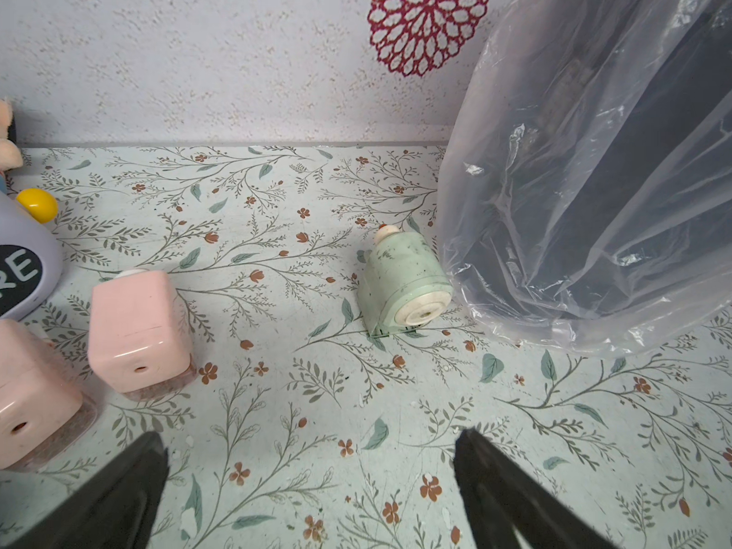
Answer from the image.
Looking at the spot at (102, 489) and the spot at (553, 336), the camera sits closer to the spot at (102, 489).
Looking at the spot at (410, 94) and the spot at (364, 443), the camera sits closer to the spot at (364, 443).
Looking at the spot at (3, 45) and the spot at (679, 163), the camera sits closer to the spot at (679, 163).
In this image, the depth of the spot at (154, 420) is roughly 22.0 centimetres.
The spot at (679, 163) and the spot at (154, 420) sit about 37.6 centimetres from each other.
